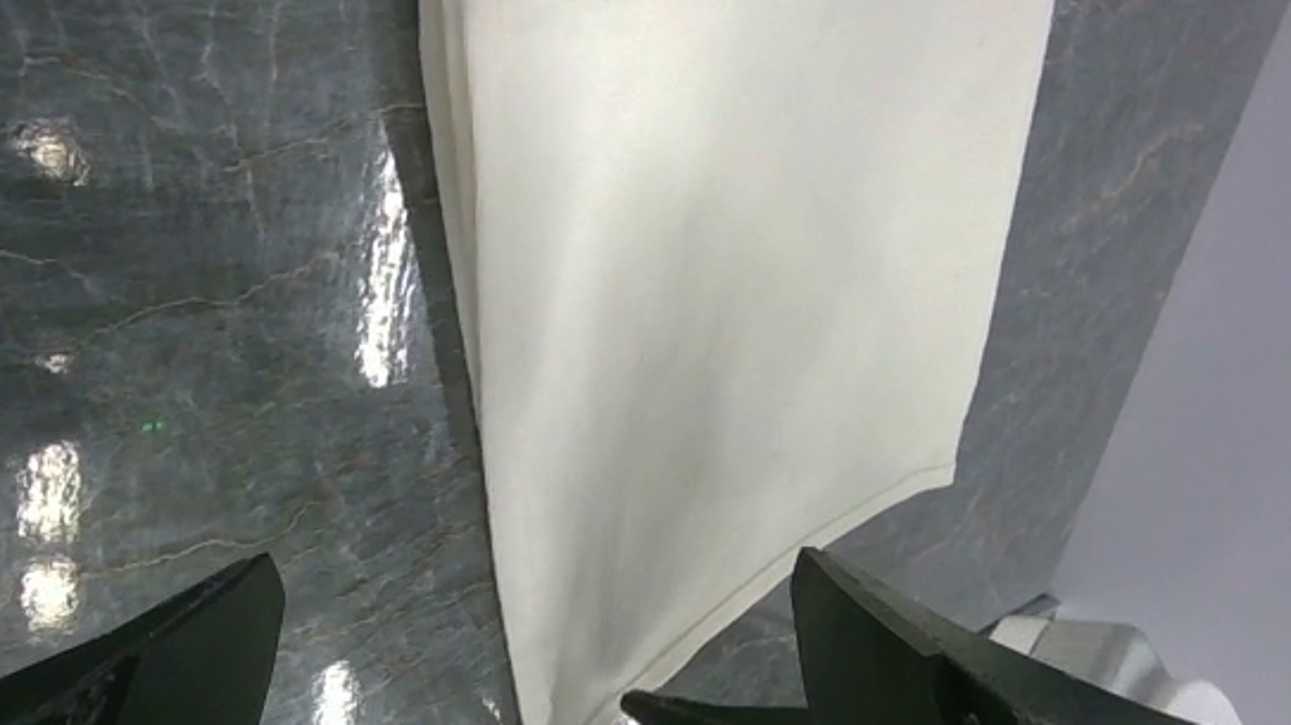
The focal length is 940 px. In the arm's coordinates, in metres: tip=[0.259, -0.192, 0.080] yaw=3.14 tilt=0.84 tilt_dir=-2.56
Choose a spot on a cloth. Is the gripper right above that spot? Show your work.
Cloth: at (733, 112)
Spot straight below the gripper: (302, 439)
Gap right in the picture: about 0.126 m
Gap up in the picture: about 0.056 m
Picture right, in the arm's axes = (cos(yaw), sin(yaw)) = (cos(3.14), sin(3.14)) = (-1.000, 0.002)
Picture up, in the arm's axes = (-sin(yaw), cos(yaw)) = (-0.002, -1.000)
Move = gap right * picture right + gap up * picture up = 0.126 * (-1.000, 0.002) + 0.056 * (-0.002, -1.000) = (-0.126, -0.056) m
Target = tip + move = (0.259, -0.192) + (-0.126, -0.056) = (0.133, -0.248) m
Length of the move = sqrt((-0.126)^2 + (-0.056)^2) = 0.138 m
Lined up (within 0.02 m)? 0.138 >= 0.02, so no
